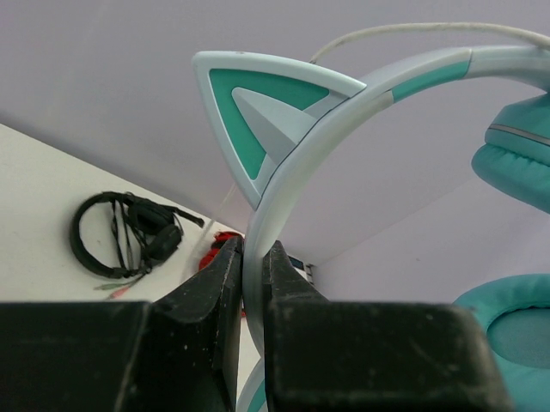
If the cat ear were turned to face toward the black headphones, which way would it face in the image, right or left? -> left
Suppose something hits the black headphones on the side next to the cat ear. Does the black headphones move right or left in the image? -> left
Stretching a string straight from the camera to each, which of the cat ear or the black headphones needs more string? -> the black headphones
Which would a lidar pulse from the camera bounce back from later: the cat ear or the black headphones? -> the black headphones
